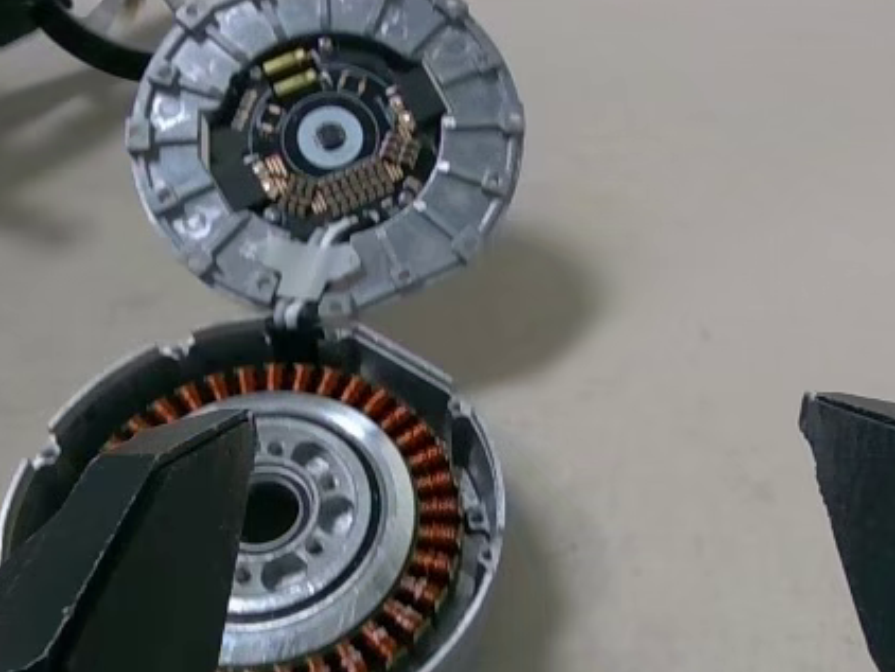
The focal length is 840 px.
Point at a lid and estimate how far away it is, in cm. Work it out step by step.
Pixel: (327, 117)
Opposite edges: (146, 211), (502, 63)
Size in the image = √((502 − 146)² + (211 − 63)²) = 386 px
Real size ≈ 9.1 cm
Distance = focal length × real size ÷ size in the image = 840 × 9.1 ÷ 386 = 19.8 cm
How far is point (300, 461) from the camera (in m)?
0.17
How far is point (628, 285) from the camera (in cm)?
23.8
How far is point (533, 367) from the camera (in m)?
0.22
